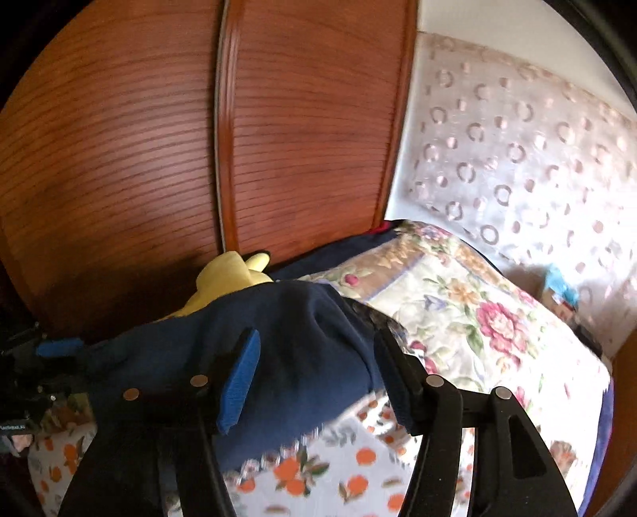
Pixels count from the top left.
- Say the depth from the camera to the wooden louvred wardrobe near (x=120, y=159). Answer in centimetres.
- 34.1 cm
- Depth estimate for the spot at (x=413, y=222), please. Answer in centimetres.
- 105.0 cm
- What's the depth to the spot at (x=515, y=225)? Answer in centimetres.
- 112.5 cm
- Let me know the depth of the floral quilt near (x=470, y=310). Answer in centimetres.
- 68.5 cm
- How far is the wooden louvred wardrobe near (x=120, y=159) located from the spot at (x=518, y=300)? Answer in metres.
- 1.320 m
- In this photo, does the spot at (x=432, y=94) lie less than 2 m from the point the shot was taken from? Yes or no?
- Yes
